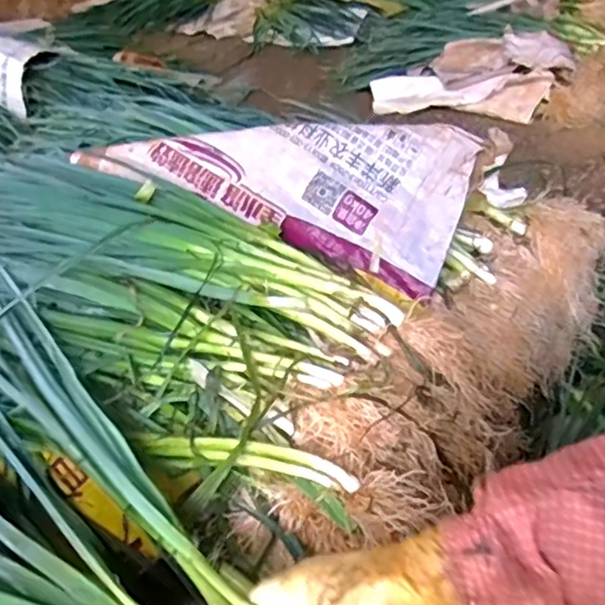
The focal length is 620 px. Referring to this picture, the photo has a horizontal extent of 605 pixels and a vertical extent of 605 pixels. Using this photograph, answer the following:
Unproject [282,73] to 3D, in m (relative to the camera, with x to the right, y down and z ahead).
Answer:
(-0.077, -0.880, 2.375)

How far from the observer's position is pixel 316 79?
2.210 metres

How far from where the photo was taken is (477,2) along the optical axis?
80.95 inches

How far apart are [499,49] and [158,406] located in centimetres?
170.1

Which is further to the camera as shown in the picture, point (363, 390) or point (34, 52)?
point (34, 52)

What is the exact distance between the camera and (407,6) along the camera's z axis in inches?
99.29

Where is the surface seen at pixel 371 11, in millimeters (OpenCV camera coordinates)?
(282, -1194, 2540)

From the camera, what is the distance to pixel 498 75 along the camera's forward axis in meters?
1.870

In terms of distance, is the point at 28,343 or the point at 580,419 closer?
the point at 28,343

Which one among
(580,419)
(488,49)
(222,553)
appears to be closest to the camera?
(222,553)

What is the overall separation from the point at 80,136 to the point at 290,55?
1.771 meters

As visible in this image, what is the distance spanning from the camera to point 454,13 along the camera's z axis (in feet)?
6.827

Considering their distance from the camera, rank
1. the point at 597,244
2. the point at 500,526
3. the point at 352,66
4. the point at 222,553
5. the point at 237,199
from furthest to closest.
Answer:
1. the point at 352,66
2. the point at 597,244
3. the point at 237,199
4. the point at 222,553
5. the point at 500,526

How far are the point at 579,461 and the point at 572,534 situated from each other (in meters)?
0.039

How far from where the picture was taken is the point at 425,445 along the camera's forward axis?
0.558 meters

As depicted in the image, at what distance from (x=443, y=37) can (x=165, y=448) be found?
1.874 m

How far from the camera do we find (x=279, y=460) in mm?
511

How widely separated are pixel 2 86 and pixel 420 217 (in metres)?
0.977

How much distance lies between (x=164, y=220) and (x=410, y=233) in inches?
10.74

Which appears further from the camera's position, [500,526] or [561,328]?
[561,328]

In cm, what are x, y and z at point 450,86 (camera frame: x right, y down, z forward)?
(46.5, -67.7, 194.1)

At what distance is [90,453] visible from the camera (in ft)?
1.746

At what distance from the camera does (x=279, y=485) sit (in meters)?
0.525
